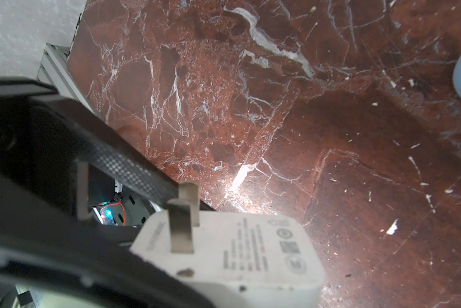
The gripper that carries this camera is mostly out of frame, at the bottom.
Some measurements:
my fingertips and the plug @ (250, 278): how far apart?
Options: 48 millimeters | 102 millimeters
48 millimeters
